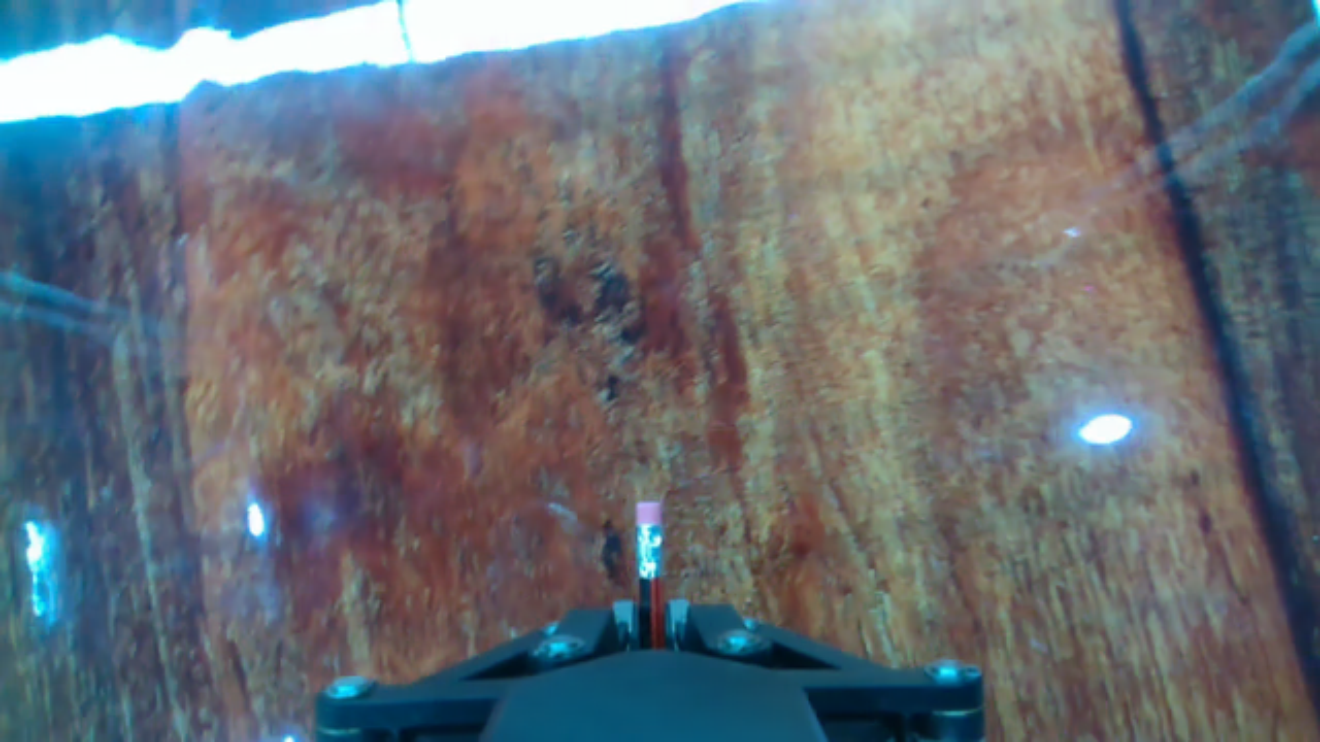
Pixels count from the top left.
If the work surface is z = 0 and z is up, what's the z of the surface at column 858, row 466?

0 millimetres

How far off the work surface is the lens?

318 millimetres

